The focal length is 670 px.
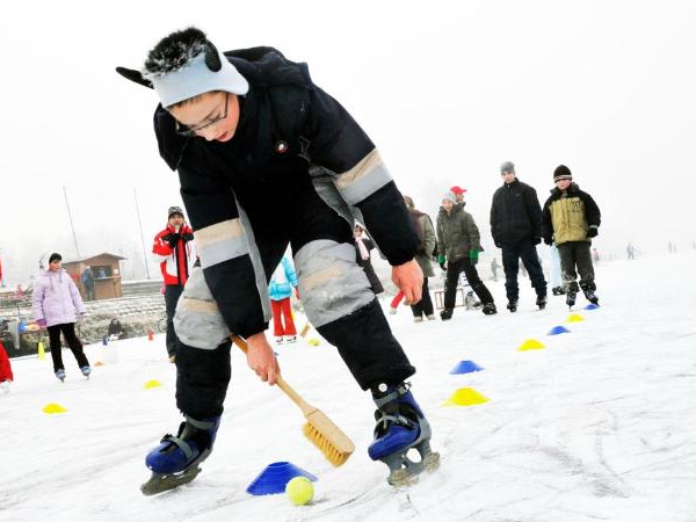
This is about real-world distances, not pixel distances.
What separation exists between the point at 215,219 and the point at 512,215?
7.29 metres

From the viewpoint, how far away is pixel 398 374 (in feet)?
7.12

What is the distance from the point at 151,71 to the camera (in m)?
2.04

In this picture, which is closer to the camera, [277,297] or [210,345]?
[210,345]

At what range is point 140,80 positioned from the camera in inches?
85.8

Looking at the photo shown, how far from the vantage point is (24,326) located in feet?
58.0

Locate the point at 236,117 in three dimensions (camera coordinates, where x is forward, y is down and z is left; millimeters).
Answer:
(2106, -453, 354)

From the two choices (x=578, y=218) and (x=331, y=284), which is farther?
(x=578, y=218)

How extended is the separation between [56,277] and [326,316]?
21.2ft

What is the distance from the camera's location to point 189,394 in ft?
7.71

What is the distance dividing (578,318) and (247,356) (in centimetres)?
514

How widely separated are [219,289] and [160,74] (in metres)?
0.71

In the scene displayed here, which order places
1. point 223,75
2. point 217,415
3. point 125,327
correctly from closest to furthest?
point 223,75 < point 217,415 < point 125,327

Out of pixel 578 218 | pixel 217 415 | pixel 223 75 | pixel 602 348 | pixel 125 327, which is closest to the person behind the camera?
pixel 223 75

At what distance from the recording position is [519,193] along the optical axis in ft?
29.6

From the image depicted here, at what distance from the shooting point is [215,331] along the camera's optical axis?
7.54ft

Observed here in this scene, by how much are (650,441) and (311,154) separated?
1416 millimetres

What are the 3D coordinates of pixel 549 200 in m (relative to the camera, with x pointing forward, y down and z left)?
(8.26, -0.73, -2.41)

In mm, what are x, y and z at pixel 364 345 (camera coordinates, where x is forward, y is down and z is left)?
(2182, 272, -53)

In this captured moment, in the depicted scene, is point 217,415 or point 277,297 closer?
point 217,415

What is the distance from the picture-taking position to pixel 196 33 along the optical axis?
208 cm

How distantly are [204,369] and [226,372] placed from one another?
0.10 meters

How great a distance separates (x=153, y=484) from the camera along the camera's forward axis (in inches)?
88.8
